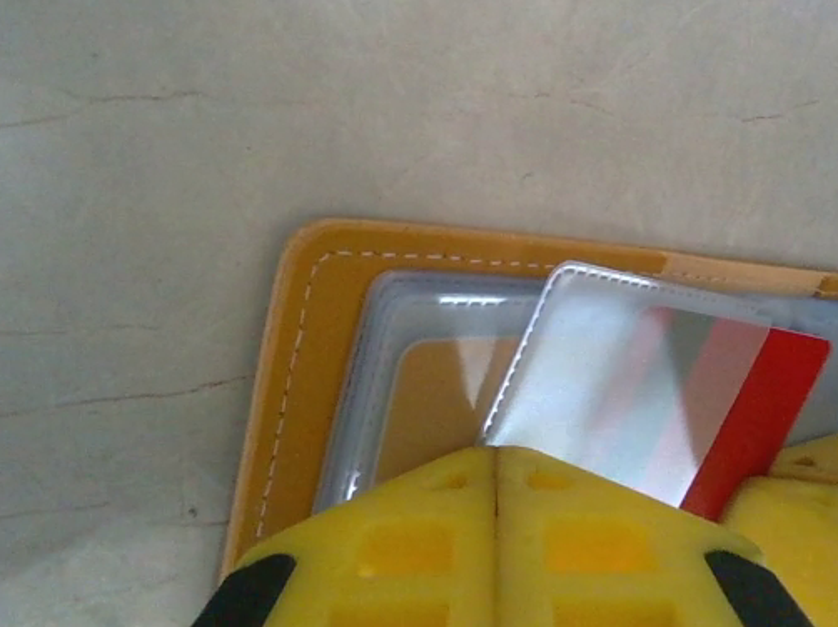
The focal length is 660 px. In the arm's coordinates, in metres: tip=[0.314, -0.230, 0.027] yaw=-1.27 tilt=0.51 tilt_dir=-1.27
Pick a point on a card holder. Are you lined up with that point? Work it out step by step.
Card holder: pixel (299, 384)
Spot straight below the gripper: (461, 437)
Offset right in the picture ≈ -0.023 m
Offset up in the picture ≈ 0.022 m
Picture right, in the arm's axes = (cos(yaw), sin(yaw)) = (cos(-1.27), sin(-1.27)) = (0.296, -0.955)
Picture up, in the arm's axes = (-sin(yaw), cos(yaw)) = (0.955, 0.296)
Move = offset right · picture right + offset up · picture up = -0.023 · (0.296, -0.955) + 0.022 · (0.955, 0.296) = (0.014, 0.028) m
New position = tip + move = (0.314, -0.230) + (0.014, 0.028) = (0.328, -0.202) m
Distance to move = √(0.014² + 0.028²) = 0.031 m
Lined up (within 0.02 m)? 0.031 ≥ 0.02, so no
